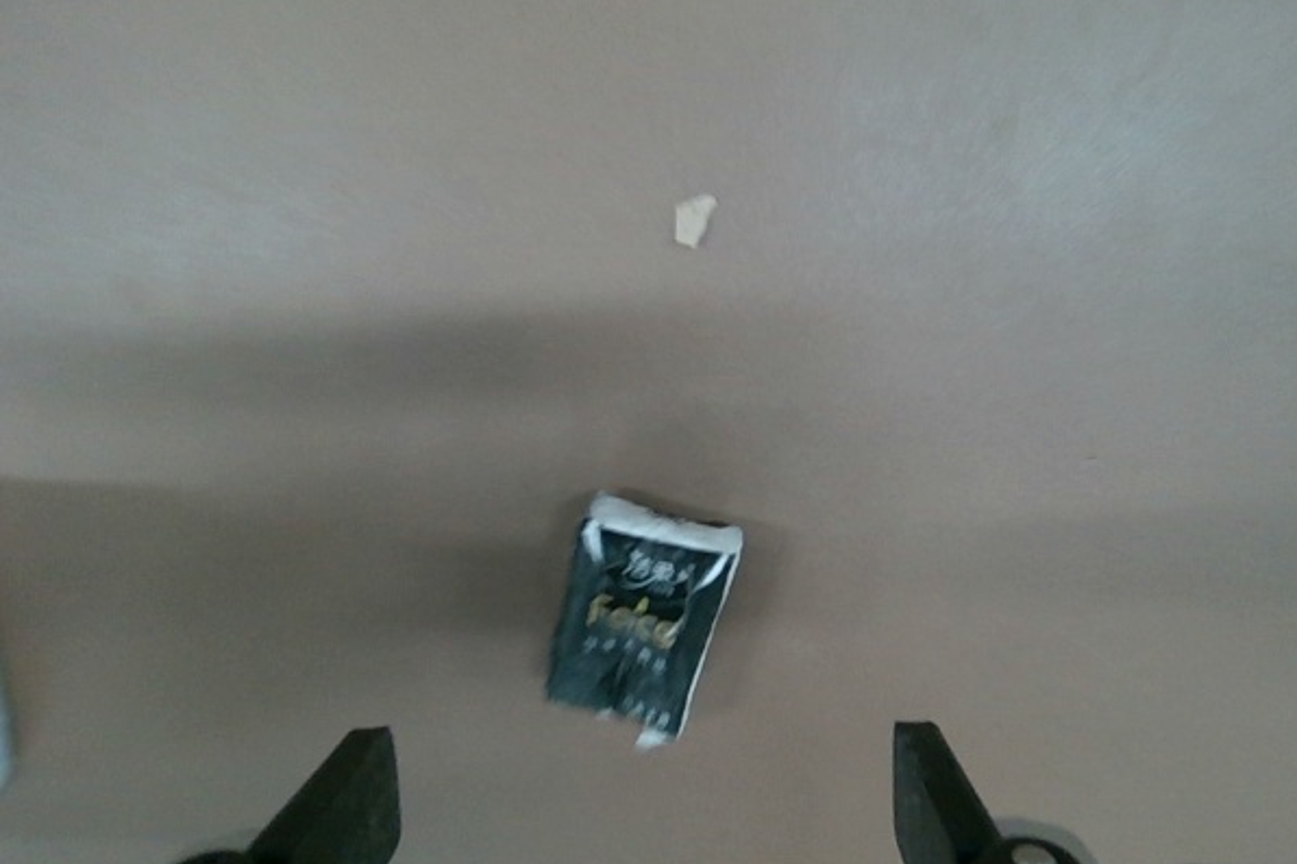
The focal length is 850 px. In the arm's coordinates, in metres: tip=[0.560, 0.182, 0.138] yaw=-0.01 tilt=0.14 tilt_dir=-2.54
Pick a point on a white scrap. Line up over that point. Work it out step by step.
White scrap: at (693, 214)
Going straight down, the gripper lands at: (706, 542)
Error right in the image: about -0.004 m
Error up in the image: about 0.108 m
Image right, in the arm's axes = (cos(yaw), sin(yaw)) = (cos(-0.01), sin(-0.01)) = (1.000, -0.010)
Image up, in the arm's axes = (-sin(yaw), cos(yaw)) = (0.010, 1.000)
Move = error right * image right + error up * image up = -0.004 * (1.000, -0.010) + 0.108 * (0.010, 1.000) = (-0.003, 0.108) m
New position = tip + move = (0.560, 0.182) + (-0.003, 0.108) = (0.557, 0.290) m
Distance to move = sqrt((-0.003)^2 + 0.108^2) = 0.108 m
Already lined up (within 0.02 m)? 0.108 >= 0.02, so no
